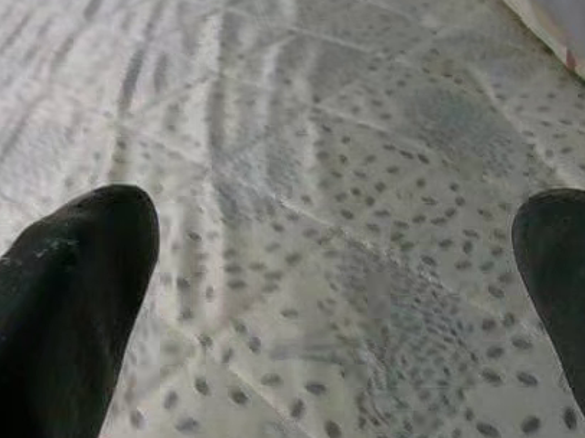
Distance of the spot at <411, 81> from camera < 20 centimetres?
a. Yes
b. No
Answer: b
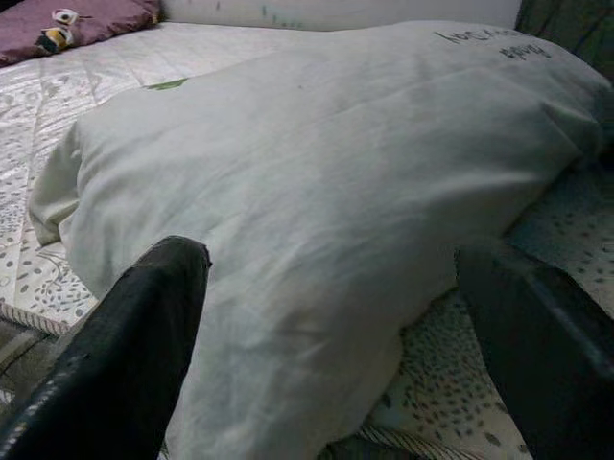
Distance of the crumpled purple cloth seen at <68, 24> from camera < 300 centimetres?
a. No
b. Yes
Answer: b
